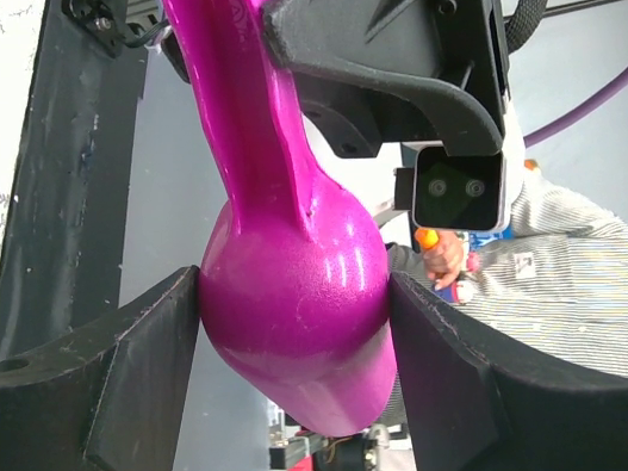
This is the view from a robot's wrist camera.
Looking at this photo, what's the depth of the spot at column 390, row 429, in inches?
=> roughly 42.4 inches
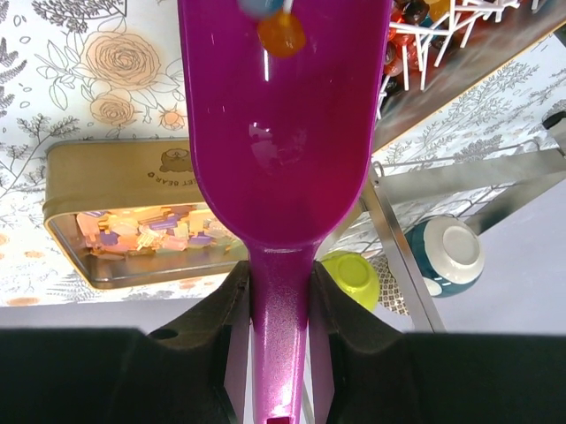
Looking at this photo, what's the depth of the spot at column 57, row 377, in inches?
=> roughly 1.2 inches
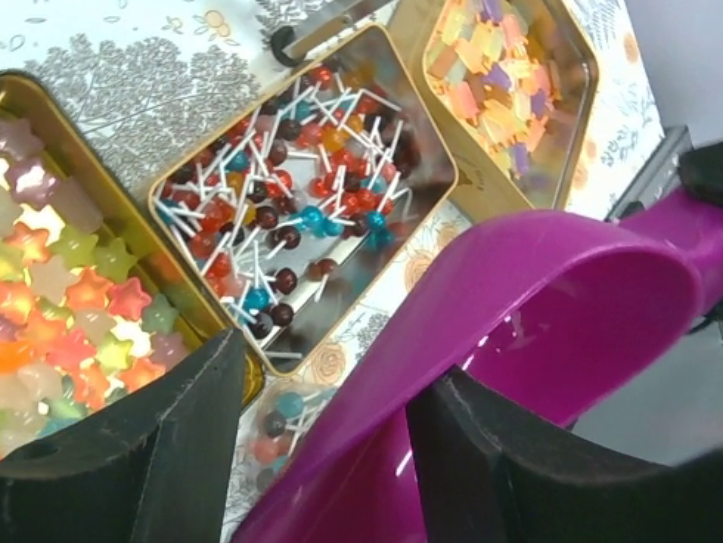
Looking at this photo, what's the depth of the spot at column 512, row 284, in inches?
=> roughly 4.4 inches
